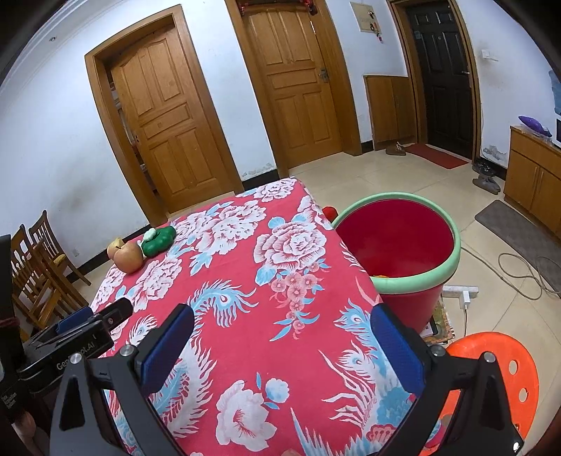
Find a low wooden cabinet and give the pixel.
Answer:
(533, 175)

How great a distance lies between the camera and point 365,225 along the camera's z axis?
436 millimetres

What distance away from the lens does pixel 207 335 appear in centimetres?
23.3

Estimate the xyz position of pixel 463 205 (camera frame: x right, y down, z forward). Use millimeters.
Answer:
(1240, -262, 1062)

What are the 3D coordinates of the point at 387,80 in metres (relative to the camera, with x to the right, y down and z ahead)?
(1.168, -1.794, 1.633)

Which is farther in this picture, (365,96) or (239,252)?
(365,96)

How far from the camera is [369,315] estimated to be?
20.3cm

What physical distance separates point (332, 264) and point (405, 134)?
2696 mm

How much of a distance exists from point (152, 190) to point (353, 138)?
88.70 inches

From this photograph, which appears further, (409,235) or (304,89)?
(304,89)

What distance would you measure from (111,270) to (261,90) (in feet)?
5.817

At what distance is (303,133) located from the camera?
6.742 ft

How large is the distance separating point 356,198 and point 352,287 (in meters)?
1.334

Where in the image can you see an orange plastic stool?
[505, 372]

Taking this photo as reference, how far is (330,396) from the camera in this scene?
0.150m

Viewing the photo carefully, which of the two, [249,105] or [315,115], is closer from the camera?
[249,105]

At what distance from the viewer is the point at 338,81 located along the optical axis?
5.519 feet

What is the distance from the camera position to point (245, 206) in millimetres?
481

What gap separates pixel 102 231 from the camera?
1.652 m
